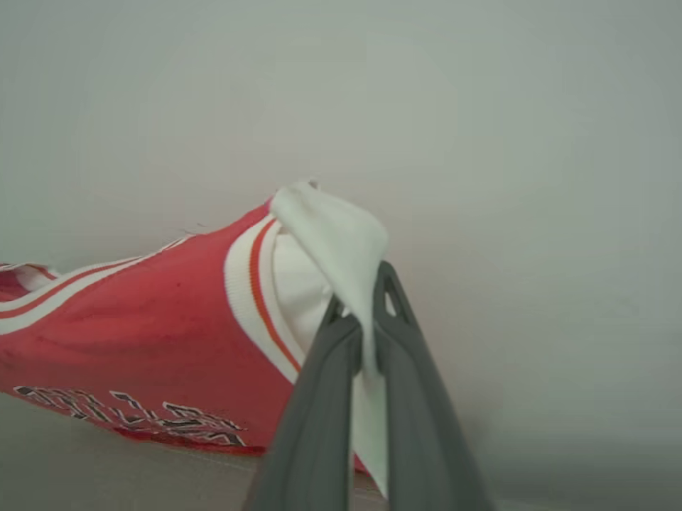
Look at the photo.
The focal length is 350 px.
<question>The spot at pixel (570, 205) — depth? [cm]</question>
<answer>20.9 centimetres</answer>
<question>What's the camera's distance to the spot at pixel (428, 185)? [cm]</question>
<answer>22.4 centimetres</answer>
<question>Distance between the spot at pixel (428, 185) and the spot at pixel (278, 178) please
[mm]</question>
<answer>103 millimetres</answer>
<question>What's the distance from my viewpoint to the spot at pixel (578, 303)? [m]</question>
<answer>0.250 metres</answer>
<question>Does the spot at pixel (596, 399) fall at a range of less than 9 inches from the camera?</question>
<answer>no</answer>
